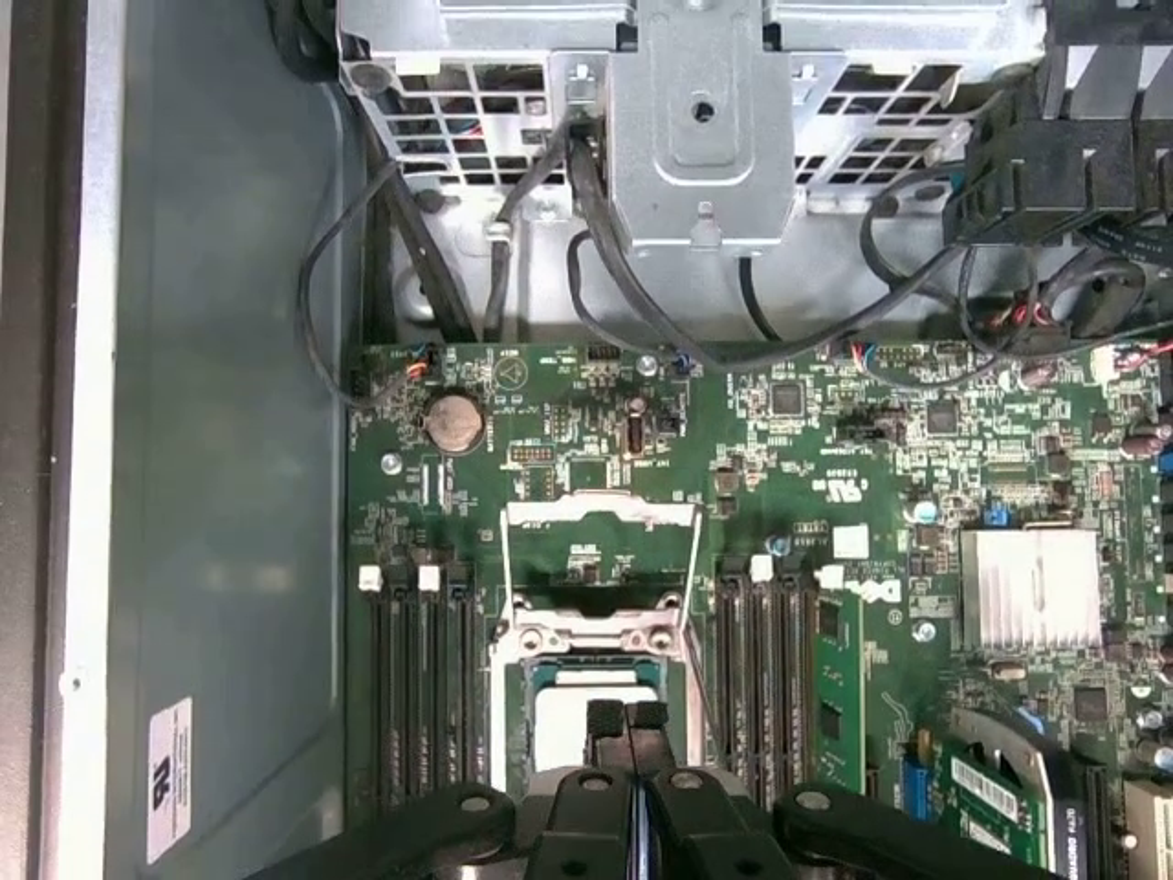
(1) Which horizontal direction in the frame leads the finned silver heatsink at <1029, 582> to the green motherboard at <657, 576>?
Solution: Left.
(2) Would the robot find the finned silver heatsink too wide for its fingers, which open to 10 centimeters? Yes or no?
Solution: No.
